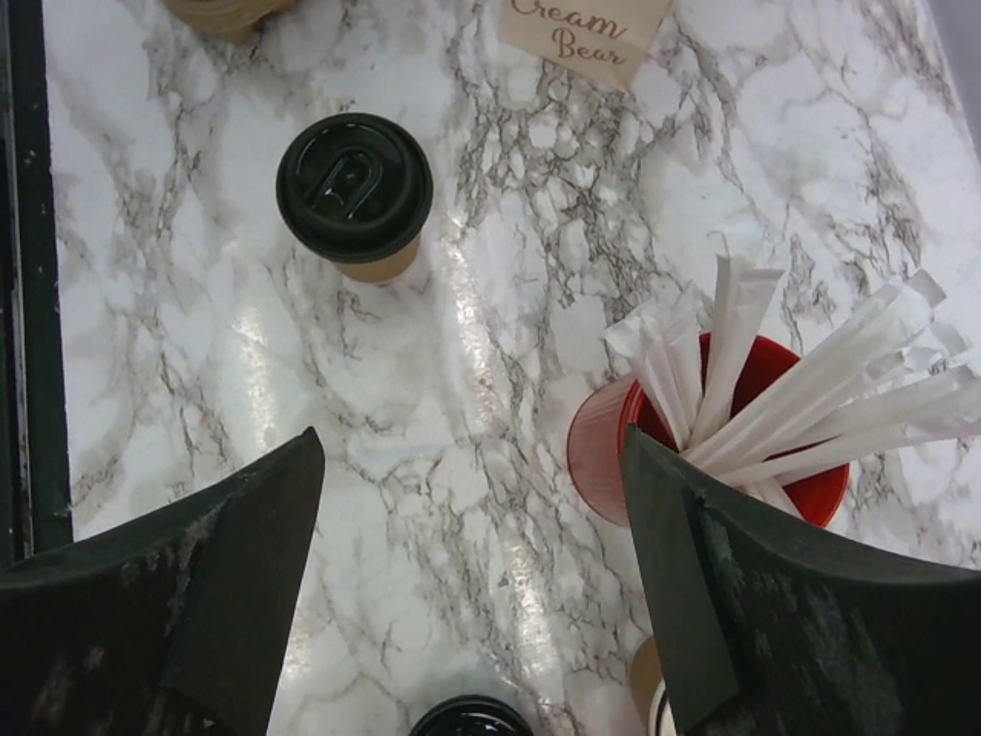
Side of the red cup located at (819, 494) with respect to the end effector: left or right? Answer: right
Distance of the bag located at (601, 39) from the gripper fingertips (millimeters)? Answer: 386 millimeters
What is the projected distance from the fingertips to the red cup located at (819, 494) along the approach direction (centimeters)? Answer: 5.6 centimeters
